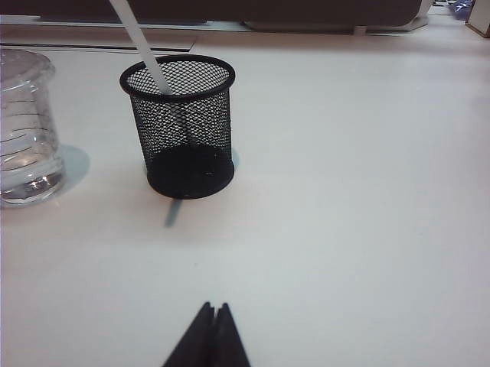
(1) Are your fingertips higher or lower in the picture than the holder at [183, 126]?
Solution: Lower
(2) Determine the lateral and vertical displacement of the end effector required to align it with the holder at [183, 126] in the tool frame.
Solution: Left by 4.7 centimetres and down by 2.4 centimetres
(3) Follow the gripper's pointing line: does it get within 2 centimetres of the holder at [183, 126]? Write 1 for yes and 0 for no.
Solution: 0
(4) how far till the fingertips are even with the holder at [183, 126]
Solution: Around 19.3 centimetres
